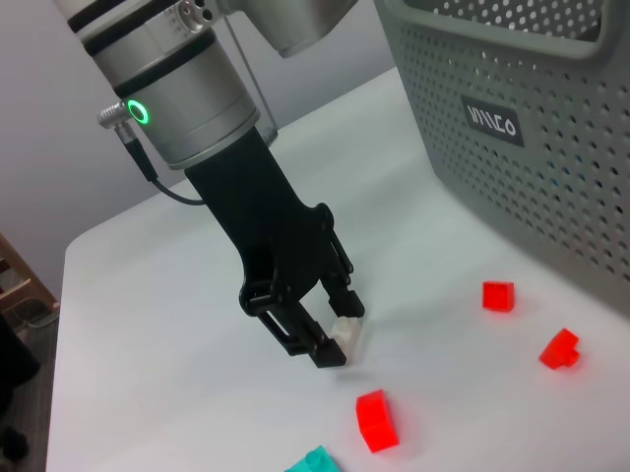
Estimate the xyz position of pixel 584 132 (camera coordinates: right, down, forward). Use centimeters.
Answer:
(11.4, -4.7, 26.0)

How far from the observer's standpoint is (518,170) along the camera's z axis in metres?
0.330

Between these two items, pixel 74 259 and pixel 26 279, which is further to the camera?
pixel 26 279

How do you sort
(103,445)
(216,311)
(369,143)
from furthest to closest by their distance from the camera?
(369,143) → (216,311) → (103,445)

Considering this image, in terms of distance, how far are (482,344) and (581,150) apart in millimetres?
128

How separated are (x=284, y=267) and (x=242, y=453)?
4.59 inches

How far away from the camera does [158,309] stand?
514 mm

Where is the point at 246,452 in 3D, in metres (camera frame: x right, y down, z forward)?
(-0.043, 0.124, 0.349)

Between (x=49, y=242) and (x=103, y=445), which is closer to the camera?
(x=103, y=445)

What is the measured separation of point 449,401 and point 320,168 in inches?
13.13

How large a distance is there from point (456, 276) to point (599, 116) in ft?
0.564

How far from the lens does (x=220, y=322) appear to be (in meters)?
0.462

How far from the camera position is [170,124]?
28.3 centimetres

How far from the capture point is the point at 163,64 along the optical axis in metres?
0.269

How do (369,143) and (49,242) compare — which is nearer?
(369,143)

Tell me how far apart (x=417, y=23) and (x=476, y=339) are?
18.3cm

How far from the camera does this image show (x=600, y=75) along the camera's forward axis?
9.08 inches

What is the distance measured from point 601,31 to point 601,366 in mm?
170

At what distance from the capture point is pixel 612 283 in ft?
1.002

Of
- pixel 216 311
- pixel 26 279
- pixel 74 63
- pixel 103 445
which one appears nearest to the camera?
pixel 103 445

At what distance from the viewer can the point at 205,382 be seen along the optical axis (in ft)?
1.358

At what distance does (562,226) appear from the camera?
31.8cm

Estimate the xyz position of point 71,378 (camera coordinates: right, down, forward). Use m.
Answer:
(-0.200, 0.111, 0.482)
